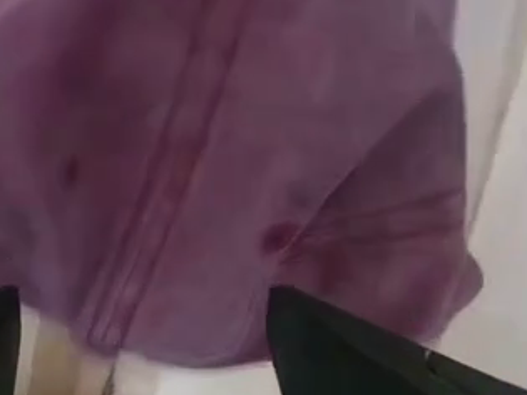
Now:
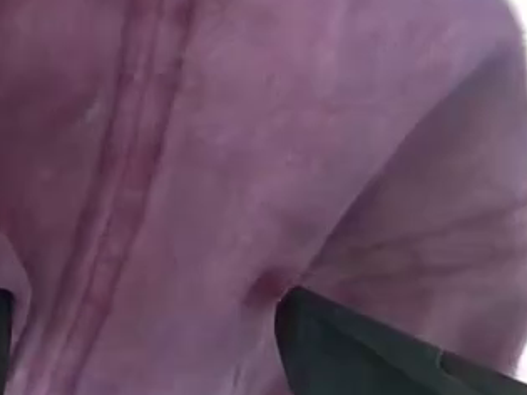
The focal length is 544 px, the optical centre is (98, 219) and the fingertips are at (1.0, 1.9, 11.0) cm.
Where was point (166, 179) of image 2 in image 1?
[211, 165]
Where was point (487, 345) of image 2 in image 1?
[430, 291]
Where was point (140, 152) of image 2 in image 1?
[187, 145]
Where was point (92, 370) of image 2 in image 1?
[145, 304]
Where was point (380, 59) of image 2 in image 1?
[360, 88]
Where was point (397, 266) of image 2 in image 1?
[368, 231]
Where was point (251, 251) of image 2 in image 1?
[266, 213]
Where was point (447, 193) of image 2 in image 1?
[404, 181]
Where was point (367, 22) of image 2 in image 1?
[353, 64]
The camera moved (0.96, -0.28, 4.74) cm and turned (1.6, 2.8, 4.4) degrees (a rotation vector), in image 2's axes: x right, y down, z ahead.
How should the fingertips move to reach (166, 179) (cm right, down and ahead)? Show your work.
In image 1: (211, 165)
Lens distortion: small
Corrected for the turn = (211, 165) rotated by (-1.6, -2.8, -4.4) degrees = (179, 173)
Shift in x = 179 − 166 = 13 px
Pixels from centre = 179 − 98 = 81 px
Depth = (focal length × move right − pixels from centre × move ahead) / shift = (544 × 0.96 − 81 × 4.74) / 13 = (522.24 − 383.94) / 13 = 138.3 / 13 = 10.6 cm
Right of the camera = (x − centre x) × depth / focal length = (166 − 98) × 10.6 / 544 = 1.3 cm
Down from the camera = (y − centre y) × depth / focal length = (179 − 219) × 10.6 / 544 = -0.8 cm
From the fingertips = (right, down, depth) − fingertips = (1.3, -0.8, 10.6) − (1.0, 1.9, 11.0) = (0.3, -2.7, -0.4) cm
Between the fingers? no
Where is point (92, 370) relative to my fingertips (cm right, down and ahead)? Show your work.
In image 1: (145, 304)
Lens distortion: small
Corrected for the turn = (145, 304) rotated by (-1.6, -2.8, -4.4) degrees = (125, 316)
Shift in y = 316 − 370 = -54 px
Pixels from centre = 316 − 219 = 97 px
Depth = (focal length × move down − pixels from centre × move ahead) / shift = (544 × (-0.28) − 97 × 4.74) / (-54) = (-152.32 − 459.78) / (-54) = -612.1 / (-54) = 11.3 cm
Right of the camera = (x − centre x) × depth / focal length = (92 − 98) × 11.3 / 544 = -0.1 cm
Down from the camera = (y − centre y) × depth / focal length = (370 − 219) × 11.3 / 544 = 3.1 cm
From the fingertips = (right, down, depth) − fingertips = (-0.1, 3.1, 11.3) − (1.0, 1.9, 11.0) = (-1.1, 1.2, 0.3) cm
Between the fingers? maybe
